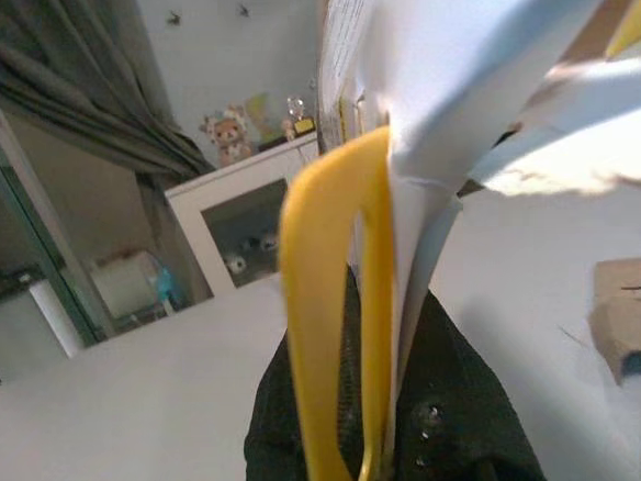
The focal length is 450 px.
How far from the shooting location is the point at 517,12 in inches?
1.97

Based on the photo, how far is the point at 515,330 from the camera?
32.8 cm

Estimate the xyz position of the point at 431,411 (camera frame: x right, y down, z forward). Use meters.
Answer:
(0.015, 0.024, 0.061)

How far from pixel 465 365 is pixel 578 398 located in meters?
0.23

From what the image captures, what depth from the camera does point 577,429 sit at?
225 mm

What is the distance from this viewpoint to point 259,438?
0.06 metres

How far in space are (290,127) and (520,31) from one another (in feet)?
4.29

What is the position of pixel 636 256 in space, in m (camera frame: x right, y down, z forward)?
(0.257, 0.013, 0.357)

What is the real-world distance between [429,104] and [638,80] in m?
0.02

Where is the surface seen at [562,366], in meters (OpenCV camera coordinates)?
(0.151, 0.078, 0.273)

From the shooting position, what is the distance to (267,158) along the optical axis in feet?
3.60

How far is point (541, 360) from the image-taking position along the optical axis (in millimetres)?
285

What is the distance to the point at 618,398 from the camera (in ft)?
0.77

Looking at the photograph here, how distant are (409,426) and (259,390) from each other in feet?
0.08

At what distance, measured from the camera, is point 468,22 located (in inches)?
2.14

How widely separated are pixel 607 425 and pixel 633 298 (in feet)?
0.40

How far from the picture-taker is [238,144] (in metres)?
1.31
